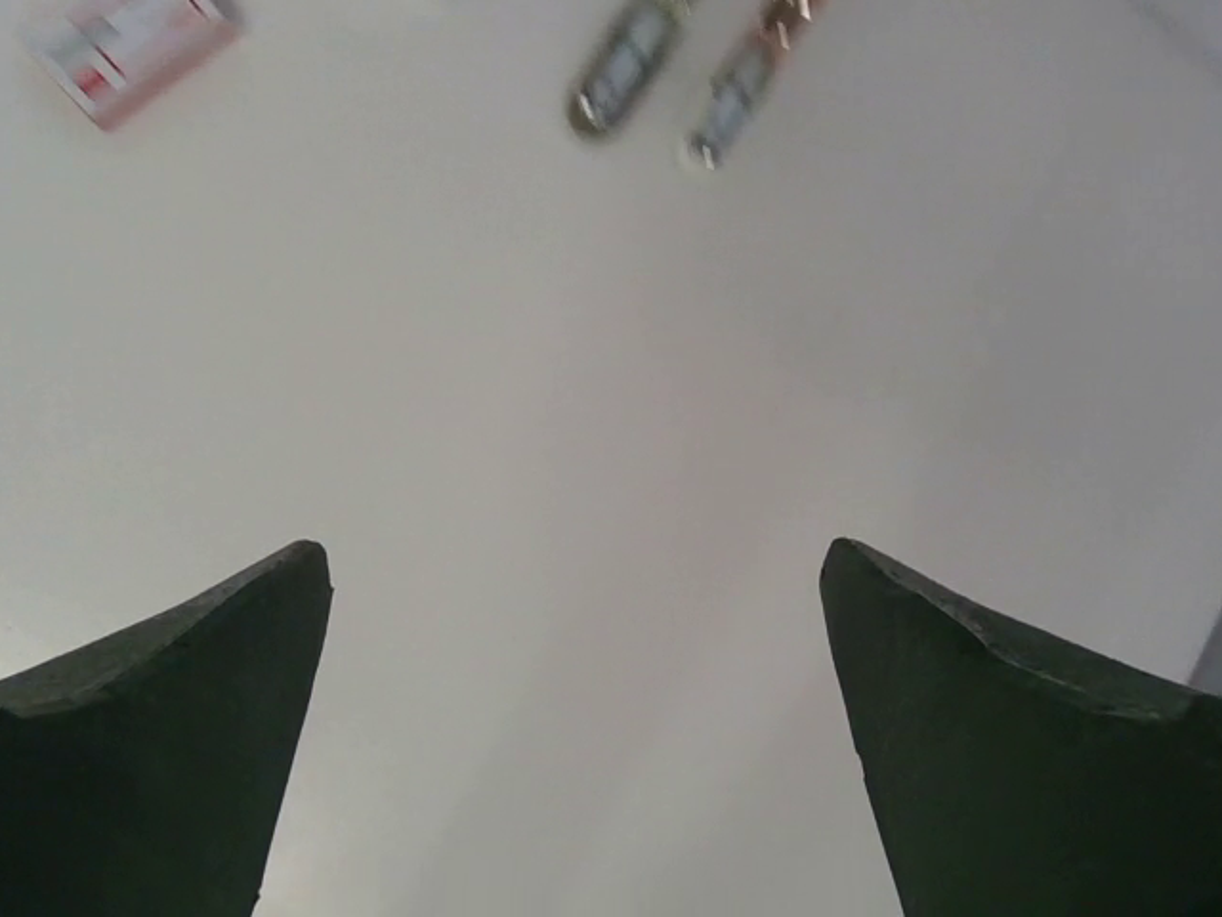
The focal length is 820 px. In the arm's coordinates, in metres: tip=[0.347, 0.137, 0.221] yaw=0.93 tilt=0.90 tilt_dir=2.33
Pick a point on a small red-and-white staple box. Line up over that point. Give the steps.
Small red-and-white staple box: pixel (119, 46)
Going straight down, the gripper lands at: (476, 493)
Error right in the picture ~ -0.145 m
Error up in the picture ~ 0.185 m
Picture right, in the arm's axes = (cos(yaw), sin(yaw)) = (cos(0.93), sin(0.93)) = (0.598, 0.802)
Picture up, in the arm's axes = (-sin(yaw), cos(yaw)) = (-0.802, 0.598)
Move = error right * picture right + error up * picture up = -0.145 * (0.598, 0.802) + 0.185 * (-0.802, 0.598) = (-0.235, -0.006) m
New position = tip + move = (0.347, 0.137) + (-0.235, -0.006) = (0.112, 0.131) m
Length of the move = sqrt((-0.235)**2 + (-0.006)**2) = 0.235 m
Lined up to begin with (within 0.02 m)? 0.235 >= 0.02, so no
